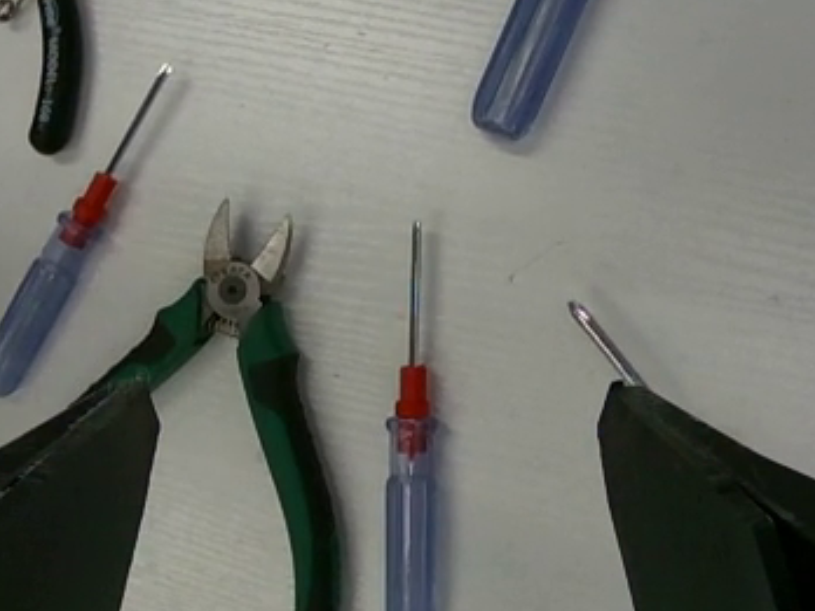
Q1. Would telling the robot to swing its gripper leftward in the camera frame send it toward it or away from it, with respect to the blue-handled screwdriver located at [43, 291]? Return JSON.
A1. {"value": "toward it"}

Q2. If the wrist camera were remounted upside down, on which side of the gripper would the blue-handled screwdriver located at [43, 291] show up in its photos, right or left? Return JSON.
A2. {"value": "right"}

